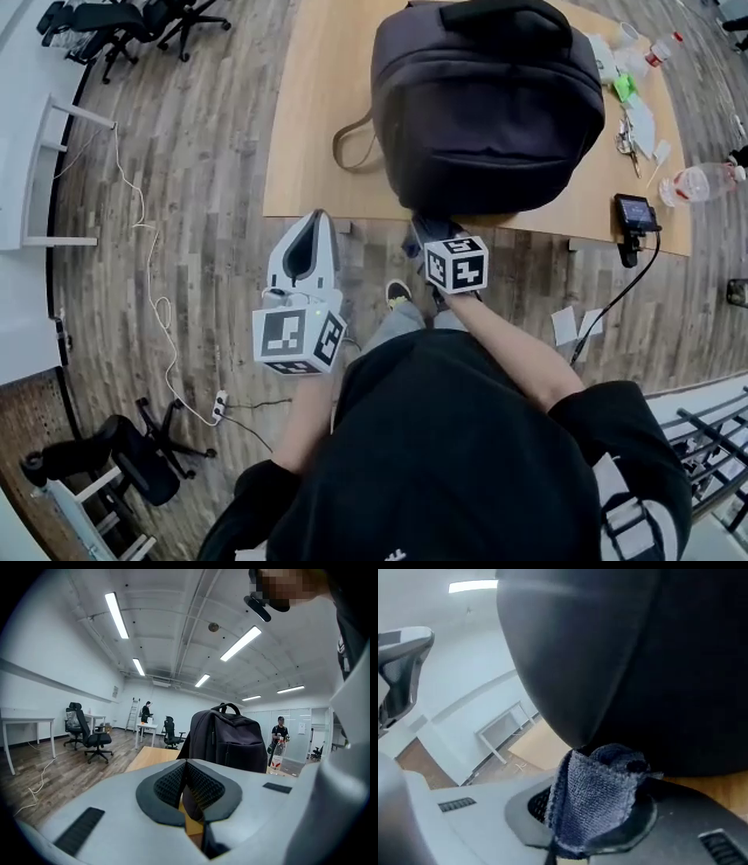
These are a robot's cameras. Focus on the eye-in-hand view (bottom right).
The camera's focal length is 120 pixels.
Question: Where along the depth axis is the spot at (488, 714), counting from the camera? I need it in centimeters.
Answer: Approximately 270.9 cm.

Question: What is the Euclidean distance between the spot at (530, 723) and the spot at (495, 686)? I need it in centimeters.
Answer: Best guess: 131.5 cm.

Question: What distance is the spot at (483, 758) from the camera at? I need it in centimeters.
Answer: Around 257.7 cm.

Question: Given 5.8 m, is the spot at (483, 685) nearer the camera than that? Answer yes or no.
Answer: yes

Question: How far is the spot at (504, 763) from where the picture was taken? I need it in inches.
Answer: I'd say 82.7 in.

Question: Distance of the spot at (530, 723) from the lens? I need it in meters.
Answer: 3.329 m.

